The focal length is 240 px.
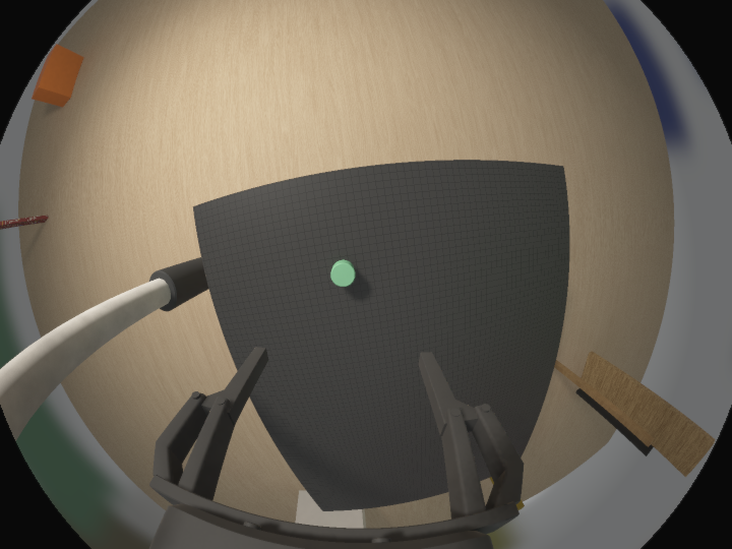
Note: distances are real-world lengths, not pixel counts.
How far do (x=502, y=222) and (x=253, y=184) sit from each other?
0.989m

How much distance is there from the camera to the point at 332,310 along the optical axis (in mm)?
433

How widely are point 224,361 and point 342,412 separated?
0.990m

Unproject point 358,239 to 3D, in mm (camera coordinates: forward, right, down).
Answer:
(409, -13, -60)

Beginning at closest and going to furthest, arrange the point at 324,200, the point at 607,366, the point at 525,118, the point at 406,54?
the point at 324,200
the point at 406,54
the point at 525,118
the point at 607,366

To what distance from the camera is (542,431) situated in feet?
5.085

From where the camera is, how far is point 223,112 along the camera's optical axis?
853 millimetres

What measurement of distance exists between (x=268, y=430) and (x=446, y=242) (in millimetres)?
606

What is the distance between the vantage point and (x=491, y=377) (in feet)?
1.650

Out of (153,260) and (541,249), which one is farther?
(153,260)

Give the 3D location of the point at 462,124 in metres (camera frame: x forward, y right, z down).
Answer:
(0.958, 0.469, -0.732)

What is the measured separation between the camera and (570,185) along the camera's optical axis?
105.9cm

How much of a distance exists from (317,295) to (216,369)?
3.850 ft

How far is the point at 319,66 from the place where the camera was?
2.773 ft

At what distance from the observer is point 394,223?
1.337ft

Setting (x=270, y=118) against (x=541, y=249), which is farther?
(x=270, y=118)

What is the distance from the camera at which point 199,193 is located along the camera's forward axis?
93.4cm
